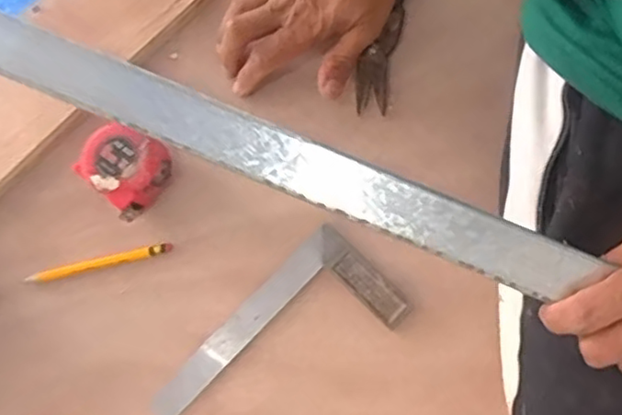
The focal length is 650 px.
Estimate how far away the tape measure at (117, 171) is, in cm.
53.7
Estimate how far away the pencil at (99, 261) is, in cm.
53.3
